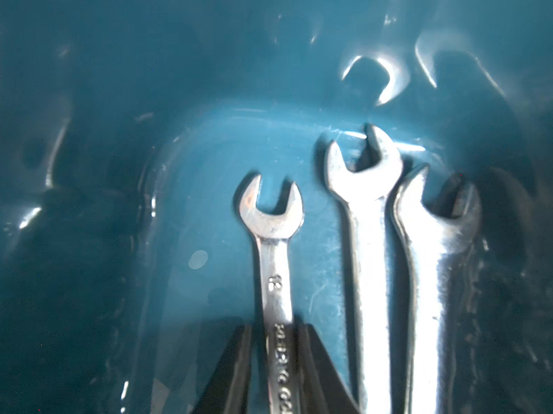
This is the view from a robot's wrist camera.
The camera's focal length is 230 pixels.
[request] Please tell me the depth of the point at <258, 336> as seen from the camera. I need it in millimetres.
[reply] About 92 mm.
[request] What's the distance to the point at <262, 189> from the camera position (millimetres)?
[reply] Depth: 95 mm.
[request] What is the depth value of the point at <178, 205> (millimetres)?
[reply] Around 98 mm.
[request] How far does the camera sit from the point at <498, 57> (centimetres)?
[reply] Looks like 6.5 cm.
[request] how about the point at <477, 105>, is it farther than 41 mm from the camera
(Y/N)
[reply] Y
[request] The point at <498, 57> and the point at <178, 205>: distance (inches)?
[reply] Around 4.6 in, point to point.
